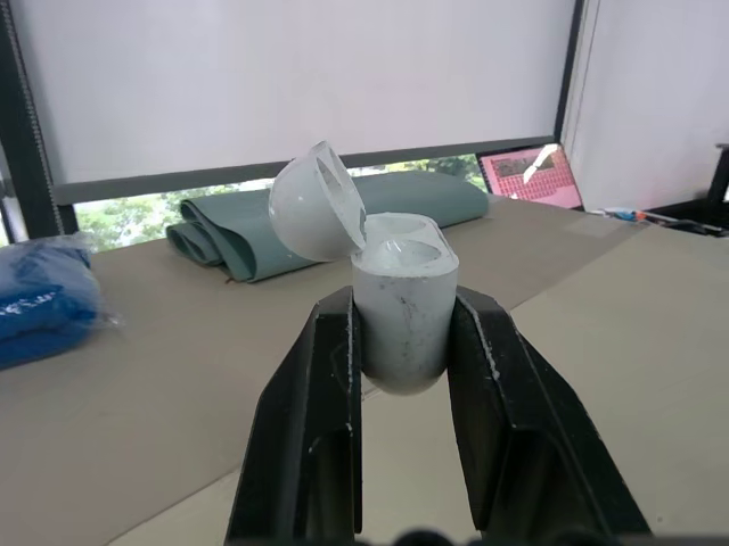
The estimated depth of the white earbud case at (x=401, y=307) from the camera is 79 mm.
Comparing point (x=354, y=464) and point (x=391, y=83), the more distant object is point (x=391, y=83).
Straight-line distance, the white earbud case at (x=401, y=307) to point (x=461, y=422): 22 mm.
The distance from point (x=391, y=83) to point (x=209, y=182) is 429 mm.
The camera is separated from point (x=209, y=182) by 755 mm.
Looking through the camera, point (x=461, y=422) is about 77 mm away.
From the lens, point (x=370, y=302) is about 81 mm away.
